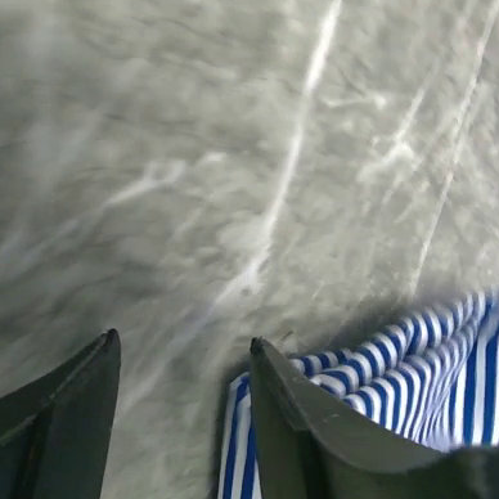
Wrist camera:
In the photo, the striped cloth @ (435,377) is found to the right of the gripper.
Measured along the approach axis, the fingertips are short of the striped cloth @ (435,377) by 0.05 meters.
